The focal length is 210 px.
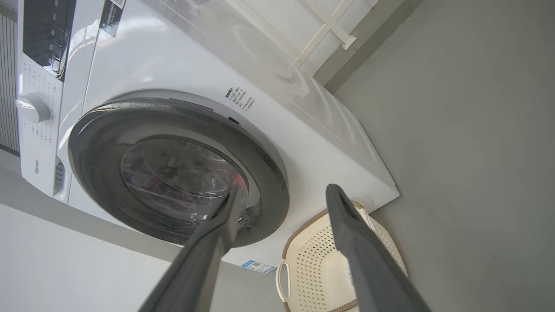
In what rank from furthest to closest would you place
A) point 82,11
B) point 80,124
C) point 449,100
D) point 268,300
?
point 268,300
point 449,100
point 80,124
point 82,11

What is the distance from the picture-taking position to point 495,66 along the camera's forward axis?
512 mm

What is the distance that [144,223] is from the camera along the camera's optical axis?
22.89 inches

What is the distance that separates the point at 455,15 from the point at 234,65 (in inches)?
34.14

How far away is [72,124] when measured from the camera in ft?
1.355

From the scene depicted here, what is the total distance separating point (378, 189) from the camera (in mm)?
530

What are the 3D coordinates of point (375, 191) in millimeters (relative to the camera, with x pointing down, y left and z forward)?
(46, -251, 535)

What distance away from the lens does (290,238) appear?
635 millimetres

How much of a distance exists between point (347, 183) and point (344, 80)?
2.788 feet

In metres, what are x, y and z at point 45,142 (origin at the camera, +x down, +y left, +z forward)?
(-0.069, 0.516, 0.450)

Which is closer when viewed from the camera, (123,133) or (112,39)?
(112,39)

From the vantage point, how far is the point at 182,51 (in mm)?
328

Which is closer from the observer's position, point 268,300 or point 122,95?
point 122,95

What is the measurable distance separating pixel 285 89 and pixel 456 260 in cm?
49.5

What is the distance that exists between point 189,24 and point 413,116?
66.8 centimetres

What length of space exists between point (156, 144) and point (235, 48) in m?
0.263

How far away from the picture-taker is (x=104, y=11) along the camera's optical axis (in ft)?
0.959

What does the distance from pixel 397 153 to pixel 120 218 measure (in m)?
0.817

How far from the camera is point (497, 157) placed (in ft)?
1.397

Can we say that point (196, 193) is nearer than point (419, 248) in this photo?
No

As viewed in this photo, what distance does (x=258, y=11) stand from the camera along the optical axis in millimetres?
1139

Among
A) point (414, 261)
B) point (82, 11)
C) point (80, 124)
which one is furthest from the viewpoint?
point (414, 261)

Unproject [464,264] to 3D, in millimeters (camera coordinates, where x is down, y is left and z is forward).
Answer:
(177, -363, 392)
